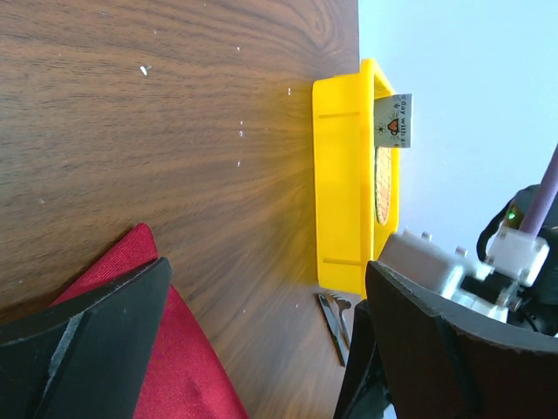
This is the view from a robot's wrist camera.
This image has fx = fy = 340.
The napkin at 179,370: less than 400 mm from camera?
yes
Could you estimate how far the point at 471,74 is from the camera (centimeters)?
58.0 cm
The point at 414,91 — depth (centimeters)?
62.2 cm
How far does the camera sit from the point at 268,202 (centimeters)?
25.8 cm
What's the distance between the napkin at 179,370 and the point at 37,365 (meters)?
0.100 m
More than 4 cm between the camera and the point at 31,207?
yes
